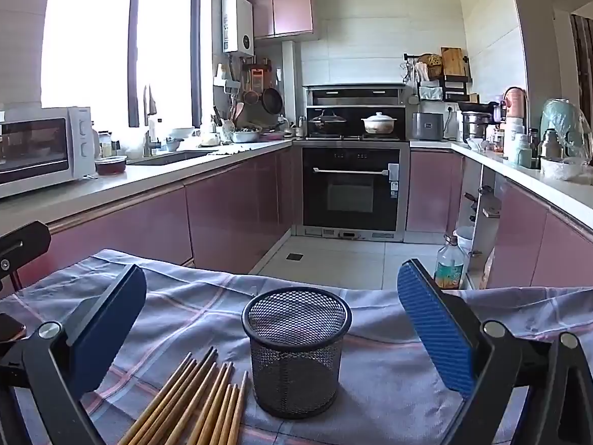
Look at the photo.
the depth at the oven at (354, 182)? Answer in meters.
Relative to the camera, the oven at (354, 182) sits at a depth of 2.282m.
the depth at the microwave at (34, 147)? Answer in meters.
Relative to the camera, the microwave at (34, 147) sits at a depth of 0.721m.
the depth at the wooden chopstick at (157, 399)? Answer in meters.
Relative to the camera, the wooden chopstick at (157, 399) sits at a depth of 0.224m.
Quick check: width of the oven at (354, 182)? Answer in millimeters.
For the oven at (354, 182), the width is 810mm.
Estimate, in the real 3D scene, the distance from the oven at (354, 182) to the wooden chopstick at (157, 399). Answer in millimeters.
From the oven at (354, 182) to the wooden chopstick at (157, 399) it is 2194mm.
